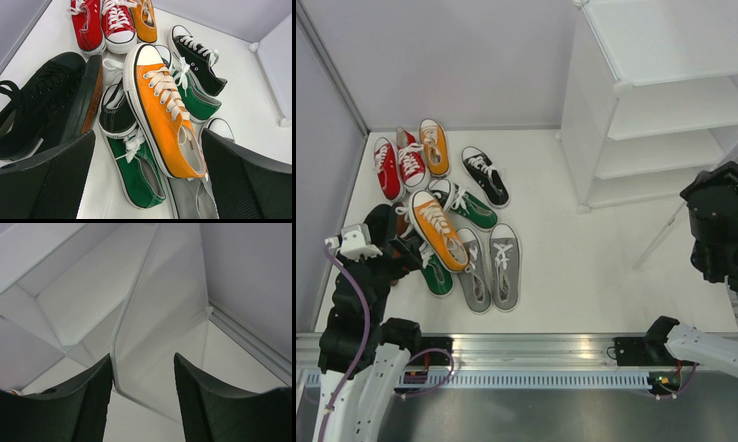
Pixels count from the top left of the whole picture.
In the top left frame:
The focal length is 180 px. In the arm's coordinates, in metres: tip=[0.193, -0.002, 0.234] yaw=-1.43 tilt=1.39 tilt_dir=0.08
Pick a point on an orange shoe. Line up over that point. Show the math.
Orange shoe: pixel (164, 109)
Where the gripper would land: (114, 175)
Error right in the image: about 0.060 m
Error up in the image: about 0.085 m
Image right, in the arm's axes = (cos(yaw), sin(yaw)) = (cos(-1.43), sin(-1.43)) = (0.140, -0.990)
Image up, in the arm's axes = (-sin(yaw), cos(yaw)) = (0.990, 0.140)
Move = error right * image right + error up * image up = 0.060 * (0.140, -0.990) + 0.085 * (0.990, 0.140) = (0.093, -0.047) m
Target = tip + move = (0.193, -0.002) + (0.093, -0.047) = (0.286, -0.049) m
Length of the move = sqrt(0.093^2 + (-0.047)^2) = 0.104 m
Lined up before moving (within 0.02 m)? 0.104 >= 0.02, so no
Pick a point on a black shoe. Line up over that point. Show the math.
Black shoe: pixel (50, 100)
Where the gripper would land: (114, 175)
Error right in the image: about -0.131 m
Error up in the image: about 0.116 m
Image right, in the arm's axes = (cos(yaw), sin(yaw)) = (cos(-1.43), sin(-1.43)) = (0.140, -0.990)
Image up, in the arm's axes = (-sin(yaw), cos(yaw)) = (0.990, 0.140)
Move = error right * image right + error up * image up = -0.131 * (0.140, -0.990) + 0.116 * (0.990, 0.140) = (0.097, 0.146) m
Target = tip + move = (0.193, -0.002) + (0.097, 0.146) = (0.290, 0.144) m
Length of the move = sqrt(0.097^2 + 0.146^2) = 0.175 m
Lined up before moving (within 0.02 m)? 0.175 >= 0.02, so no
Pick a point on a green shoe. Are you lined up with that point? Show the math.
Green shoe: pixel (137, 178)
Where the gripper would land: (114, 175)
Error right in the image: about 0.034 m
Error up in the image: about -0.010 m
Image right, in the arm's axes = (cos(yaw), sin(yaw)) = (cos(-1.43), sin(-1.43)) = (0.140, -0.990)
Image up, in the arm's axes = (-sin(yaw), cos(yaw)) = (0.990, 0.140)
Move = error right * image right + error up * image up = 0.034 * (0.140, -0.990) + (-0.010) * (0.990, 0.140) = (-0.005, -0.035) m
Target = tip + move = (0.193, -0.002) + (-0.005, -0.035) = (0.188, -0.037) m
Length of the move = sqrt((-0.005)^2 + (-0.035)^2) = 0.035 m
Lined up (within 0.02 m)? 0.035 >= 0.02, so no
